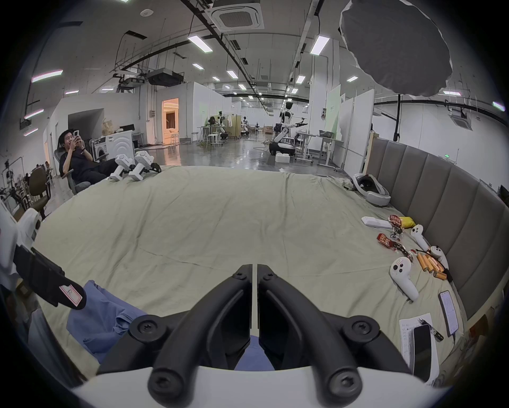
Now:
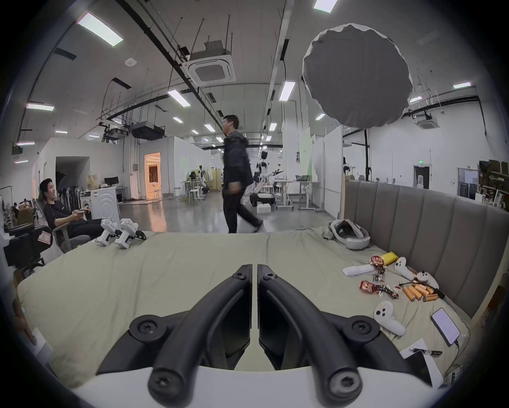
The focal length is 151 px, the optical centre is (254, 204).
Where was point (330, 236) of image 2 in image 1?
[351, 186]
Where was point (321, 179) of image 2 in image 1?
[345, 139]
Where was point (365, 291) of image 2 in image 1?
[382, 244]
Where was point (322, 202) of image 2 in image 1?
[343, 162]
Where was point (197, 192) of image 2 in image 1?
[215, 137]
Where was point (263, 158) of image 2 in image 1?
[287, 108]
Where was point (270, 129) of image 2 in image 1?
[297, 82]
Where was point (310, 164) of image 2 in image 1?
[336, 121]
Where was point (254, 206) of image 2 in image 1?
[273, 155]
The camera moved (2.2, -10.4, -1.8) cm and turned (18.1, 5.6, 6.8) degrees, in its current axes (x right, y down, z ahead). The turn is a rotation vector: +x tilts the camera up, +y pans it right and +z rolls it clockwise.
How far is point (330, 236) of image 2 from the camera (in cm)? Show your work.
Same point in image 1: (351, 186)
Lens distortion: too large to triangulate
Estimated depth: about 86.1 cm
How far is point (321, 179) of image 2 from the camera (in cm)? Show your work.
Same point in image 1: (345, 139)
Lens distortion: too large to triangulate
Estimated depth: about 342.3 cm
